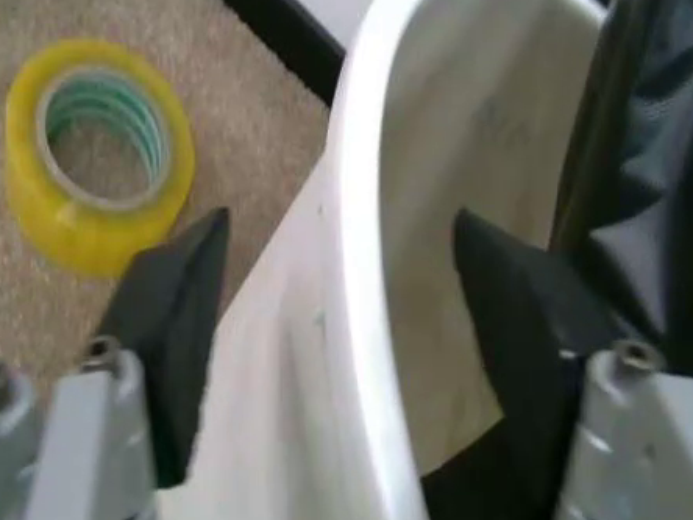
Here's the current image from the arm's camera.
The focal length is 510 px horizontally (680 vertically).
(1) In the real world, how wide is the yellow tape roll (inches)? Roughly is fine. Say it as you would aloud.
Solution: Five inches.
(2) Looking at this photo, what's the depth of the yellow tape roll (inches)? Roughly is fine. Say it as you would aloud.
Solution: Fourteen inches.
